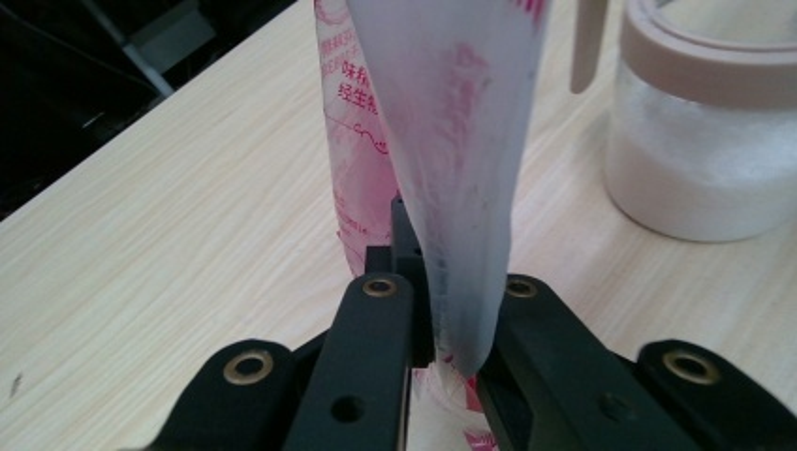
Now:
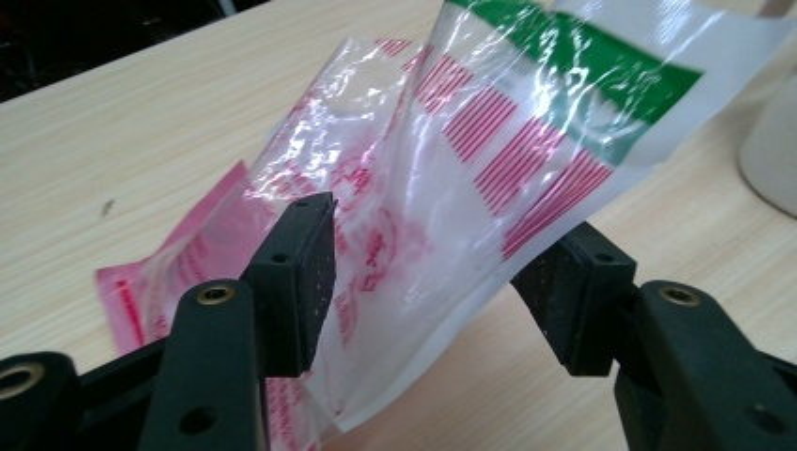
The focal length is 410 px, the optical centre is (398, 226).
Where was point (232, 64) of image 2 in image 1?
[129, 186]
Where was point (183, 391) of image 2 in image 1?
on the gripper
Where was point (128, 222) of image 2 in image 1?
[37, 397]
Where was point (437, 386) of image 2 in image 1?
out of view
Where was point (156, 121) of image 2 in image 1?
[61, 269]
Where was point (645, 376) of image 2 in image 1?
on the gripper
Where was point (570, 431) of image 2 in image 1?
out of view
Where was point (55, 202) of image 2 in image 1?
out of view
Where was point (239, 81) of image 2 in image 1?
[136, 204]
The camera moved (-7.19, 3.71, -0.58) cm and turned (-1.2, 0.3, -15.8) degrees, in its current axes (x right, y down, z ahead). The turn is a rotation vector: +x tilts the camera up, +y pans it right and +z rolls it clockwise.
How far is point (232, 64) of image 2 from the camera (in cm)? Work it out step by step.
Same point in image 1: (129, 186)
Lens distortion: small
Corrected for the turn = (129, 186) rotated by (1.2, -0.3, 15.8) degrees = (147, 105)
Shift in x = 147 − 232 = -85 px
Pixels from centre = 147 − 398 = -251 px
Depth = (focal length × move right − pixels from centre × move ahead) / shift = (410 × (-7.19) − (-251) × (-0.58)) / (-85) = (-2947.9 − 145.58) / (-85) = -3093.48 / (-85) = 36.4 cm
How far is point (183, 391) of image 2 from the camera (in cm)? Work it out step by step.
Same point in image 1: it moves with the camera, so can't triangulate
Depth by eye ≈ 5.1 cm
